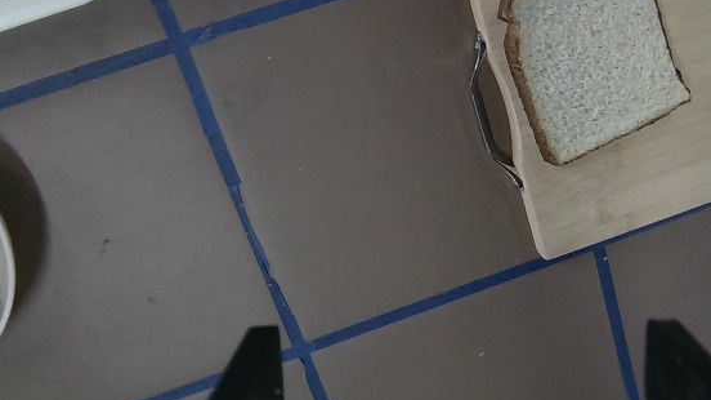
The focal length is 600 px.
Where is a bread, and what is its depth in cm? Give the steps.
Position in the image: (597, 76)
Edge pixels: (513, 74), (660, 19)
Size in pixels = sqrt((660 - 513)**2 + (74 - 19)**2) = 157 px
Real size ~ 10.4 cm
Depth = focal length * real size / size in pixels = 600 * 10.4 / 157 = 39.7 cm
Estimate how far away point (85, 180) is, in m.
0.390
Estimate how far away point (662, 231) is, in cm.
46.6
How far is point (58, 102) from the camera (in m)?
0.376
